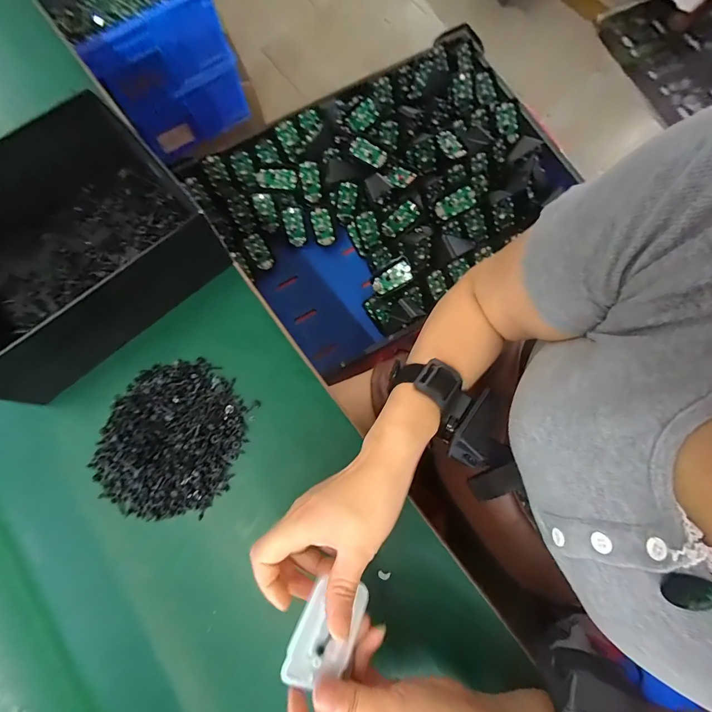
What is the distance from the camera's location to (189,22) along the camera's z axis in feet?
2.094

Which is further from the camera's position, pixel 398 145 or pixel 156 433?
pixel 398 145

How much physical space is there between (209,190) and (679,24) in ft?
5.284

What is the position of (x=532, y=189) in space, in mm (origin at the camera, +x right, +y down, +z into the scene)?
(287, -272, 577)

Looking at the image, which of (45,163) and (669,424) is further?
(45,163)

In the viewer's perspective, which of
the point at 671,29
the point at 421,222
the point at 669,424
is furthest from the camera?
the point at 671,29

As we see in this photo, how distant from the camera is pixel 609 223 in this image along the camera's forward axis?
179mm

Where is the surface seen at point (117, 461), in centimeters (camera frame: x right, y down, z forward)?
(-20.8, 9.2, 30.9)

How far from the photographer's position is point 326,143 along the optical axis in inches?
23.80

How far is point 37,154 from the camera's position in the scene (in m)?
0.344

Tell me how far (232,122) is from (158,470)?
33.51 inches

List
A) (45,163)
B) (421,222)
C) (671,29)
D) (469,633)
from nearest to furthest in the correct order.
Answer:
(469,633) → (45,163) → (421,222) → (671,29)

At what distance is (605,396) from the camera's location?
19.7 cm

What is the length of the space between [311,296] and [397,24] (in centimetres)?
136.0

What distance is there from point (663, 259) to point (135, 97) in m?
0.921

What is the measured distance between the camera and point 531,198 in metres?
0.567

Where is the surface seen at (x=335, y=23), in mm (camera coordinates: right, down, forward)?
(-82, -1304, 1391)

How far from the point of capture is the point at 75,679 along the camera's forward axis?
0.286 meters

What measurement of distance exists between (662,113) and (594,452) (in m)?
1.508

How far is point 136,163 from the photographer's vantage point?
0.380 meters

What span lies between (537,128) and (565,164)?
77 mm

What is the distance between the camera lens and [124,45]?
2.034 ft

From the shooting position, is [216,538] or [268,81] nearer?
[216,538]
